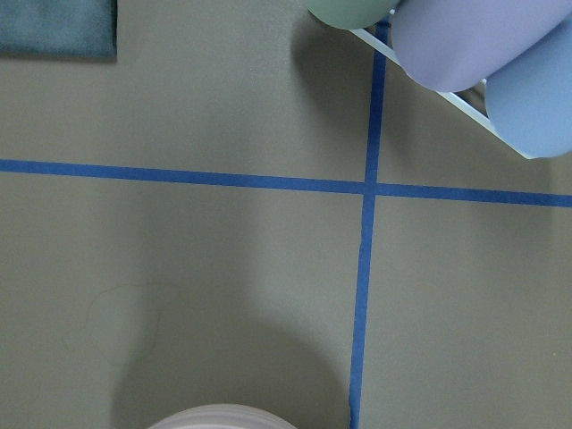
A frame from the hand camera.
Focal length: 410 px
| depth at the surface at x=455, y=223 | 33.9 centimetres |
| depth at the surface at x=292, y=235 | 34.1 centimetres |
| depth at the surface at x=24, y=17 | 32.8 centimetres |
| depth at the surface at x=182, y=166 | 34.0 centimetres |
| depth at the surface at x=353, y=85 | 33.7 centimetres |
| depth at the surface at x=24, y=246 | 34.3 centimetres |
